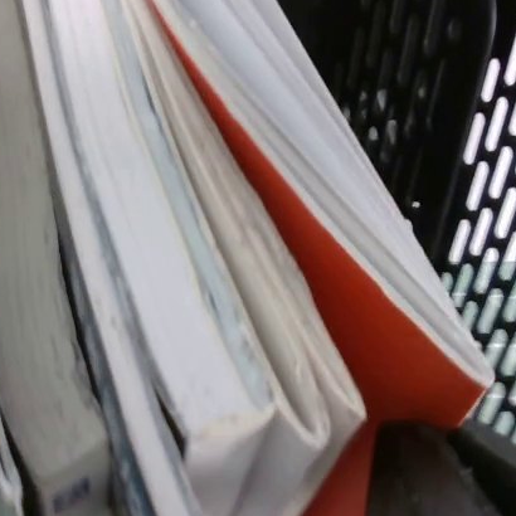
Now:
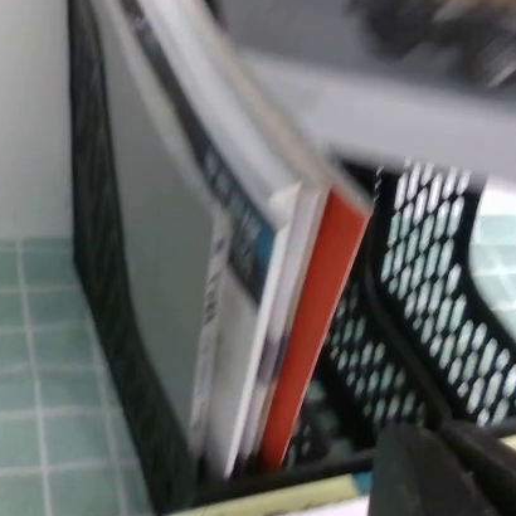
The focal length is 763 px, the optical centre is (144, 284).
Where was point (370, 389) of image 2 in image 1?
out of view
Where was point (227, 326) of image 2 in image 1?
out of view
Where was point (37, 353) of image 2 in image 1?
out of view
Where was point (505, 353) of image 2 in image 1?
out of view
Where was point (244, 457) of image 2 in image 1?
out of view
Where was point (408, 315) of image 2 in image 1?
hidden
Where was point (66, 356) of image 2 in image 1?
out of view
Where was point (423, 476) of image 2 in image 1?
on the gripper
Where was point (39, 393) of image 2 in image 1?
out of view
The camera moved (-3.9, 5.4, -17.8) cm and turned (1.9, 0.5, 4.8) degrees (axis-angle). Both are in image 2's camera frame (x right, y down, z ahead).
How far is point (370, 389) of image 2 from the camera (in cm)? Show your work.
Same point in image 1: out of view, so can't triangulate
Estimated depth ≈ 57.2 cm
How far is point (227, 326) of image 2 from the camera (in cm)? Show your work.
Same point in image 1: out of view, so can't triangulate
Estimated depth ≈ 34.0 cm
